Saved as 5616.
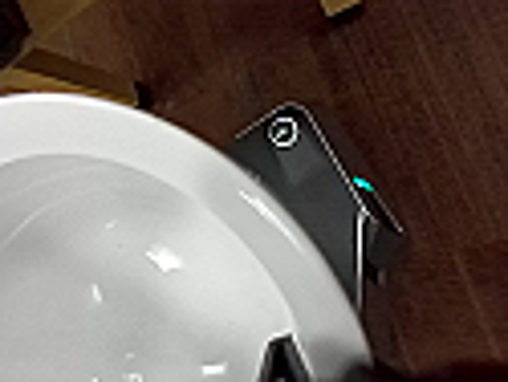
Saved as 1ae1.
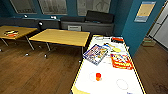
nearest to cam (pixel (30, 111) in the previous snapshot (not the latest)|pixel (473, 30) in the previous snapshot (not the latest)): Pixel (30, 111) in the previous snapshot (not the latest)
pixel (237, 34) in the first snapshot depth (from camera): 1041 mm
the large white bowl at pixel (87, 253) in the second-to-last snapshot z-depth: 169 mm
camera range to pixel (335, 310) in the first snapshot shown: 134 mm
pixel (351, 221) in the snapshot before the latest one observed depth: 609 mm
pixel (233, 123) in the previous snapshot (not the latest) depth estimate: 1059 mm
